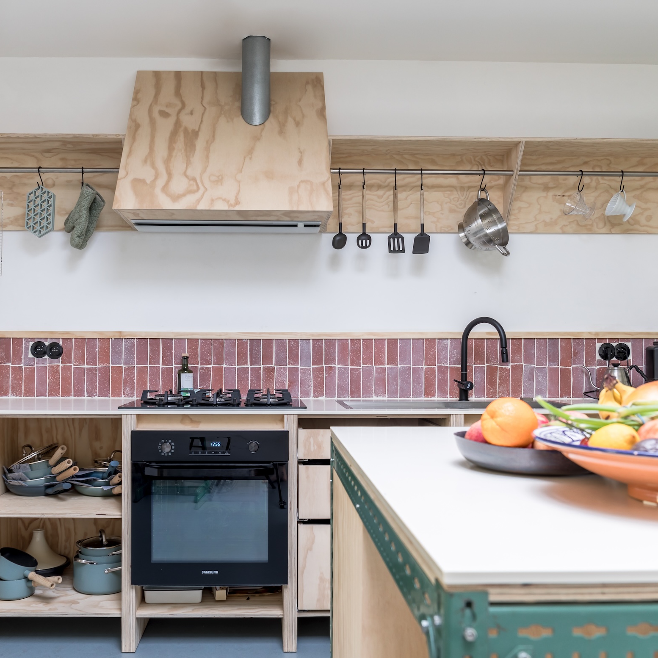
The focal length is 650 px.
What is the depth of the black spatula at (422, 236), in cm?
298.4
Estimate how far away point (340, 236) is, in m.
2.994
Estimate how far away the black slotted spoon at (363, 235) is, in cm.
300.2
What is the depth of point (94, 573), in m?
2.559
